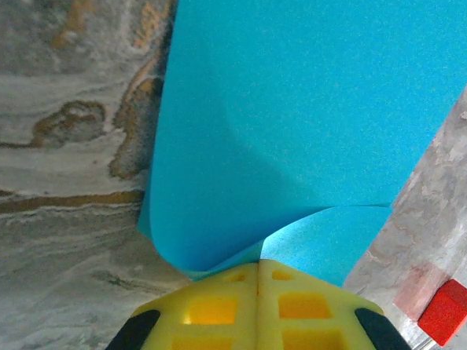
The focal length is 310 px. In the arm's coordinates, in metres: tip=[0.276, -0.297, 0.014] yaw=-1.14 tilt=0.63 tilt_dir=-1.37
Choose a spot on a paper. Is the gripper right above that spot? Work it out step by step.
Paper: at (310, 114)
Going straight down, the gripper lands at: (253, 275)
Gap right in the picture ~ 0.015 m
Gap up in the picture ~ 0.049 m
Picture right, in the arm's axes = (cos(yaw), sin(yaw)) = (cos(-1.14), sin(-1.14)) = (0.418, -0.909)
Picture up, in the arm's axes = (-sin(yaw), cos(yaw)) = (0.909, 0.418)
Move = gap right * picture right + gap up * picture up = 0.015 * (0.418, -0.909) + 0.049 * (0.909, 0.418) = (0.051, 0.007) m
New position = tip + move = (0.276, -0.297) + (0.051, 0.007) = (0.327, -0.290) m
Length of the move = sqrt(0.051**2 + 0.007**2) = 0.051 m
Lined up (within 0.02 m)? 0.051 >= 0.02, so no
